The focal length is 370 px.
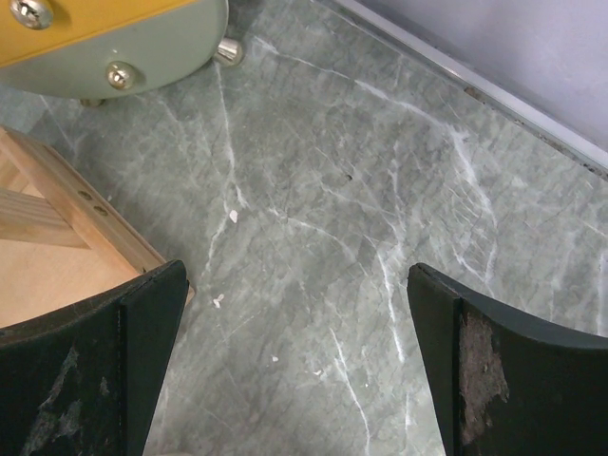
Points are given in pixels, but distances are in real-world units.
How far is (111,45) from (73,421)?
283 mm

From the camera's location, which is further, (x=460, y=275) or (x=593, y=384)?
(x=460, y=275)

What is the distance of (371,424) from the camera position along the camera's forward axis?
0.888 ft

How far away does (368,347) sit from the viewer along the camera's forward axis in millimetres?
280

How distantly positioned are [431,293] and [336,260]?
176 millimetres

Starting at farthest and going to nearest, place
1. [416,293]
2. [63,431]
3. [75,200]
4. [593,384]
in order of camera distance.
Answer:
1. [75,200]
2. [416,293]
3. [63,431]
4. [593,384]

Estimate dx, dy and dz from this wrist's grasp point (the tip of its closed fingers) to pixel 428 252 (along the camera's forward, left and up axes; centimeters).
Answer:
(13.0, -9.1, -0.3)

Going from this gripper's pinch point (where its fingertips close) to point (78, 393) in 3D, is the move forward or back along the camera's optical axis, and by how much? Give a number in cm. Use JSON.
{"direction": "back", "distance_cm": 6.9}

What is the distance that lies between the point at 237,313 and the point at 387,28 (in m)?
0.28

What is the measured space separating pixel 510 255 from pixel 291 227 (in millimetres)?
166

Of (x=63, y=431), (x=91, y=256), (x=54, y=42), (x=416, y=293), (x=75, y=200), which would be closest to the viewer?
(x=63, y=431)

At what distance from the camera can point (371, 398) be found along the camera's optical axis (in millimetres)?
274

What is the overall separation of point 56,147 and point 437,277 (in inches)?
16.35

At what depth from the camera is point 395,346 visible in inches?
10.83

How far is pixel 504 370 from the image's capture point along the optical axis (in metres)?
0.08

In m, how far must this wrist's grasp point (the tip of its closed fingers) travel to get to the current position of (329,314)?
0.15

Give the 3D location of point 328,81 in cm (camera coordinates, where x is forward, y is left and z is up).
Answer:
(32.1, -1.5, 12.4)

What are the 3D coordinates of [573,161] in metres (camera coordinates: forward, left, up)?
(0.266, -0.189, 0.046)

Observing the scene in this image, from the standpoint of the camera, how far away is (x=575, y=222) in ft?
0.85

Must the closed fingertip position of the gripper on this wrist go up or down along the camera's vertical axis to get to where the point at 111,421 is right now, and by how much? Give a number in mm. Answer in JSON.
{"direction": "down", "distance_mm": 33}

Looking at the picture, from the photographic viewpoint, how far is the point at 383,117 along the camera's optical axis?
0.30 meters

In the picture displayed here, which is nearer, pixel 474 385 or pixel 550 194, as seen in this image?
pixel 474 385

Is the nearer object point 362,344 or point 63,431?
point 63,431

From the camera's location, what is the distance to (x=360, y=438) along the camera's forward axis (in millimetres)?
271

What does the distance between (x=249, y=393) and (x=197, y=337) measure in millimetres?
64

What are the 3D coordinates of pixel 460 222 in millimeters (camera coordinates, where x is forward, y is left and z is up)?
(278, -111, 2)

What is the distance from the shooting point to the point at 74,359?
7.9cm
